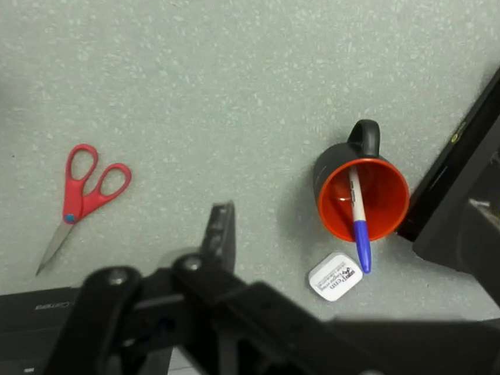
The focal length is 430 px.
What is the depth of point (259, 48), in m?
0.450
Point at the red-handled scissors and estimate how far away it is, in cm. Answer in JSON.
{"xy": [80, 204], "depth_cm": 48.6}
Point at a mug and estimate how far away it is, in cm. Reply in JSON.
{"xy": [385, 189], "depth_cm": 46.1}
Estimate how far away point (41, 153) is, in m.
0.474
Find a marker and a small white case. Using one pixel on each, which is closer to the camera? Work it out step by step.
Marker: at (356, 195), depth ≈ 44.4 cm
Small white case: at (335, 274), depth ≈ 53.1 cm
Comparison: 44.4 < 53.1
Closer: marker
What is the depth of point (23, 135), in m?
0.466
